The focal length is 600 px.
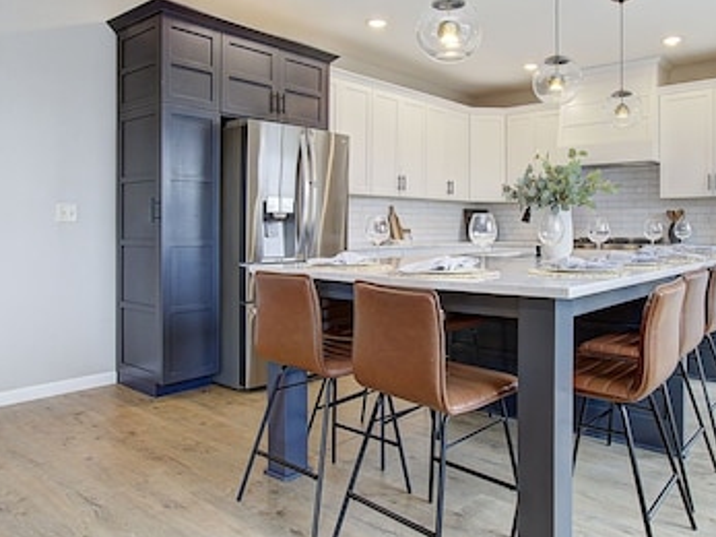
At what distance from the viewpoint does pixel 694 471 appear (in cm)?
249

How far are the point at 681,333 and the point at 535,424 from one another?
729 mm

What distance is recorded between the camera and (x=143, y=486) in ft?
8.59

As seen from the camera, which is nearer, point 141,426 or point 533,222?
point 141,426

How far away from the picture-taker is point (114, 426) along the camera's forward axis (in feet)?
11.2

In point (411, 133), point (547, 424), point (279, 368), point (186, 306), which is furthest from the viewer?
point (411, 133)

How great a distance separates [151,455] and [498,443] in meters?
1.64

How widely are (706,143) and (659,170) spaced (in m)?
0.57

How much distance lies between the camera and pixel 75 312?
13.7ft

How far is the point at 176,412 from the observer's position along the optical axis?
3.67 meters

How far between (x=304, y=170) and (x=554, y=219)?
7.22ft

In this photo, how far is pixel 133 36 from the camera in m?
4.07

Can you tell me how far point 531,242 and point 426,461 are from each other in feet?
14.9

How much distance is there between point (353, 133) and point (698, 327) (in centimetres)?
362

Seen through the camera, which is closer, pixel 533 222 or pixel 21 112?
pixel 21 112

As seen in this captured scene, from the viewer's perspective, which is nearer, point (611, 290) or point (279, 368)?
point (611, 290)

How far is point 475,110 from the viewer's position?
21.3 ft

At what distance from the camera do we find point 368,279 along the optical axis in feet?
6.53

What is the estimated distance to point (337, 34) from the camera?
5.12 meters

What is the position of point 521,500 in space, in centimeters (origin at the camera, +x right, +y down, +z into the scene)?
(49, 69, 177)

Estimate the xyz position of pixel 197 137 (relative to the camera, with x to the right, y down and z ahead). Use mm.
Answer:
(-1019, -858, 4030)

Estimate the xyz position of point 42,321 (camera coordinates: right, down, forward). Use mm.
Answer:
(-1939, 318, 4045)

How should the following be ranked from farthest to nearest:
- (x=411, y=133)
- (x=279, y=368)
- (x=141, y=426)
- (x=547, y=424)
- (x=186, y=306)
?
(x=411, y=133) → (x=186, y=306) → (x=141, y=426) → (x=279, y=368) → (x=547, y=424)
